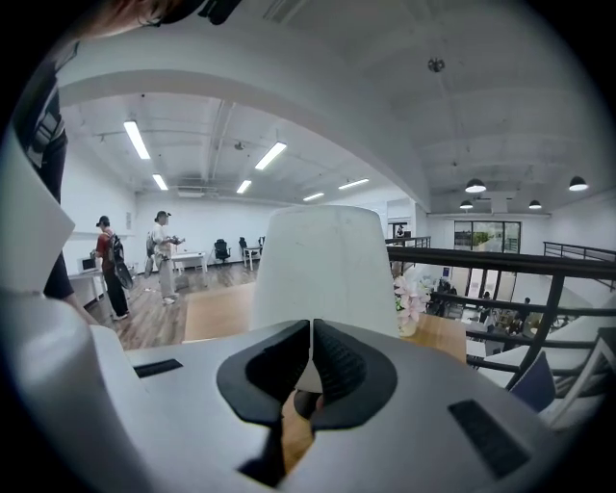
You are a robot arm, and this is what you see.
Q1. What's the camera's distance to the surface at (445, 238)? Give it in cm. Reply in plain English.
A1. The camera sees the surface at (445, 238) at a depth of 495.7 cm.

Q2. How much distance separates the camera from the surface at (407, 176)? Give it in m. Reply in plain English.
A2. In this image, the depth of the surface at (407, 176) is roughly 2.747 m.

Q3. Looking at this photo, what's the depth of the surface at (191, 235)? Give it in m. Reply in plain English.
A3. The distance between the lens and the surface at (191, 235) is 4.738 m.

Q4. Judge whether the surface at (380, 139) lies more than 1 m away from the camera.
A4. yep

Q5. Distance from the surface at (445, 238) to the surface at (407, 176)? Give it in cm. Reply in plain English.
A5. As the crow flies, the surface at (407, 176) to the surface at (445, 238) is 439.5 cm.

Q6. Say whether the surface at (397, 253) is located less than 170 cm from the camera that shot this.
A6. yep

